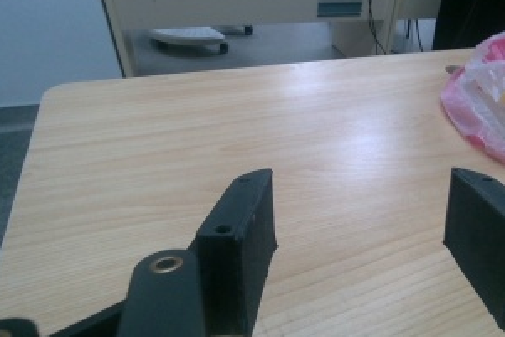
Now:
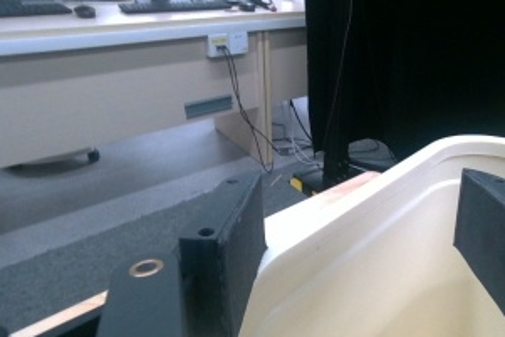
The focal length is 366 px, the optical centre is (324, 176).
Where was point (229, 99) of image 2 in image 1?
[359, 5]
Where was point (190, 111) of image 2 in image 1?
[323, 9]
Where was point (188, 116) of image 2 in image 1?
[319, 14]
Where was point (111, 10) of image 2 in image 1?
out of view
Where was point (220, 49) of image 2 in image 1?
out of view
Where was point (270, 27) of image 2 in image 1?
out of view
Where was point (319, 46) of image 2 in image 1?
out of view
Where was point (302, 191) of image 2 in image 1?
hidden
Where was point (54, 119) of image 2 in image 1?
out of view
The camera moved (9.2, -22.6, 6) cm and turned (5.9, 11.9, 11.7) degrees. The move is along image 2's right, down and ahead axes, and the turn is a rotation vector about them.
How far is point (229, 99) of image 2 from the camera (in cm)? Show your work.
Match in image 1: (359, 5)
Lens distortion: small
With the camera's turn undone = (359, 5) rotated by (-5.9, -11.9, -11.7) degrees = (253, 51)
Shift in y = 51 − 99 = -48 px
Pixels from centre = 51 − 176 = -125 px
Depth = (focal length × move down − pixels from centre × move ahead) ÷ shift = (366 × (-22.6) − (-125) × 6) ÷ (-48) = (-8271.6 − (-750)) ÷ (-48) = -7521.6 ÷ (-48) = 156.7 cm
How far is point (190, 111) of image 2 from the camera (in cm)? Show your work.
Match in image 1: (323, 9)
Lens distortion: small
With the camera's turn undone = (323, 9) rotated by (-5.9, -11.9, -11.7) degrees = (218, 59)
Shift in y = 59 − 111 = -52 px
Pixels from centre = 59 − 176 = -117 px
Depth = (focal length × move down − pixels from centre × move ahead) ÷ shift = (366 × (-22.6) − (-117) × 6) ÷ (-52) = (-8271.6 − (-702)) ÷ (-52) = -7569.6 ÷ (-52) = 145.6 cm
